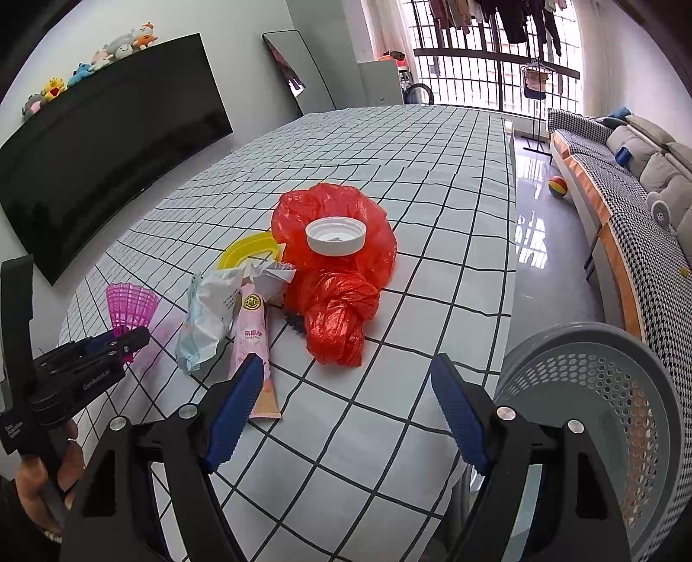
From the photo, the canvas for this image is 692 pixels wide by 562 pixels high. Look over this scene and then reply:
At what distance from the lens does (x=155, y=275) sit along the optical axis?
1.044ft

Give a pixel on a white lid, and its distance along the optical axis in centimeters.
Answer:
(336, 236), 16.4 centimeters

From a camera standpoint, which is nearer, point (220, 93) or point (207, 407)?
point (207, 407)

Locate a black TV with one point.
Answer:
(107, 181)

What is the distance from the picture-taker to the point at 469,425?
7.3 centimetres

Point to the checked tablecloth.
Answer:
(388, 164)

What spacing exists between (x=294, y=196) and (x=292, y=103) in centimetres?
220.7

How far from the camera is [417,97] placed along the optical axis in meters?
2.451

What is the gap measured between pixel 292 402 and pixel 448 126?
0.652 meters

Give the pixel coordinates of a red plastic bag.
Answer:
(341, 268)

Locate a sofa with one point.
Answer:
[640, 181]

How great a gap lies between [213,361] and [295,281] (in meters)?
0.102

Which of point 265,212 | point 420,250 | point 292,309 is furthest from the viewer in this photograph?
point 265,212

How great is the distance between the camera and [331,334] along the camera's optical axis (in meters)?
0.152

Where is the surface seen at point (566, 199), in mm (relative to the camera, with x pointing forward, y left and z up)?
(1438, -1705, 745)

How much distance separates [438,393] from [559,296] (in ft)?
4.256

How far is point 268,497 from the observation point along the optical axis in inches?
4.78

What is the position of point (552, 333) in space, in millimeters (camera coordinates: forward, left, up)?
(177, -176, -33)

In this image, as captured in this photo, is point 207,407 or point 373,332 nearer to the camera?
point 207,407

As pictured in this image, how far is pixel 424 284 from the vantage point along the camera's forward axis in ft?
0.685

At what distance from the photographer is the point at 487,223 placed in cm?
24.4

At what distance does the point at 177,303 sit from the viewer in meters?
0.260

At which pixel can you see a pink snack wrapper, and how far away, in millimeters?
(252, 346), 173 millimeters
